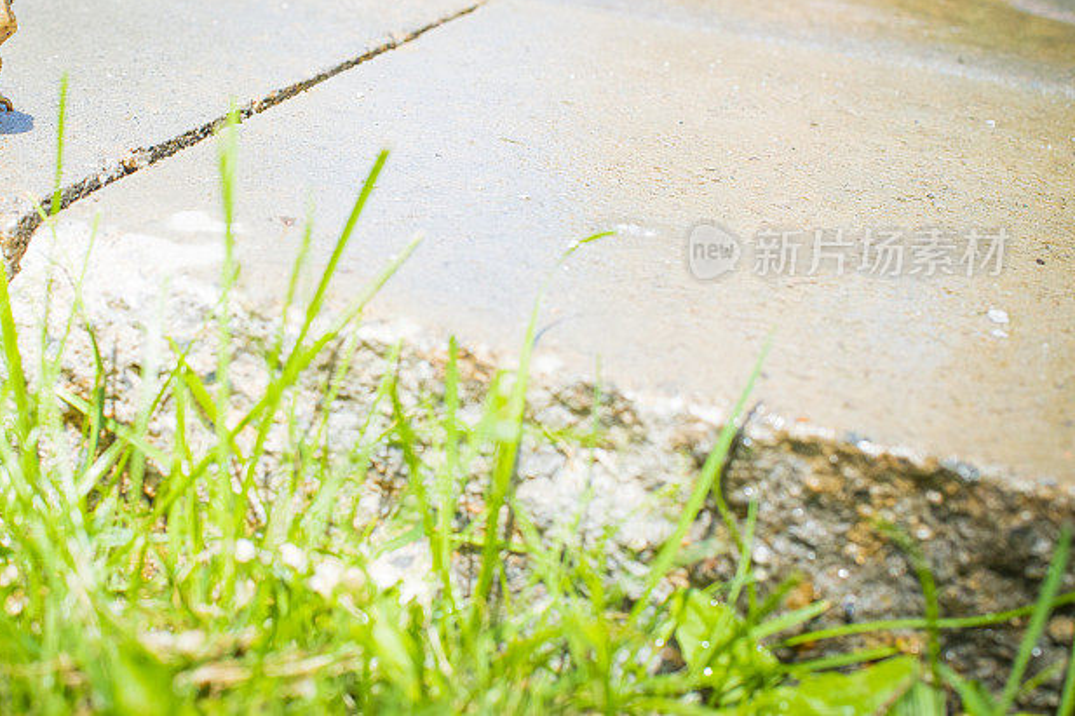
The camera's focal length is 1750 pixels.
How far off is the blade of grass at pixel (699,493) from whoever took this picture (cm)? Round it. roughly 45 cm
